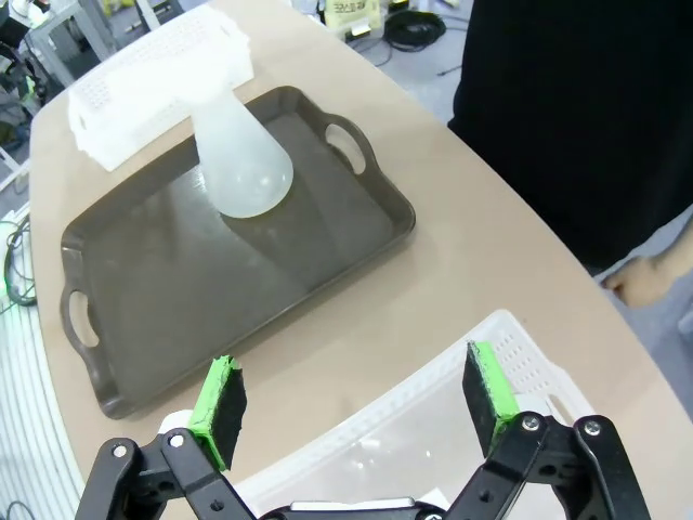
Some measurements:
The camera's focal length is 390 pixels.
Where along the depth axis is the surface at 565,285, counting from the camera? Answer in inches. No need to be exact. The range from the camera to the surface at 565,285 is 14 in.
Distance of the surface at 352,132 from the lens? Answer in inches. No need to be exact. The surface at 352,132 has a depth from the camera of 17 in.
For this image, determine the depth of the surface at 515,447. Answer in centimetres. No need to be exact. Looking through the camera, the surface at 515,447 is about 8 cm away.
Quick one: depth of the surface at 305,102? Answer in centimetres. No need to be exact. The camera is separated from the surface at 305,102 by 48 cm.
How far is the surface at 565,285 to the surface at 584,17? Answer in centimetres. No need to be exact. The vector from the surface at 565,285 to the surface at 584,17 has a length of 28 cm.
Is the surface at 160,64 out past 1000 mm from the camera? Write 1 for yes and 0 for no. 0
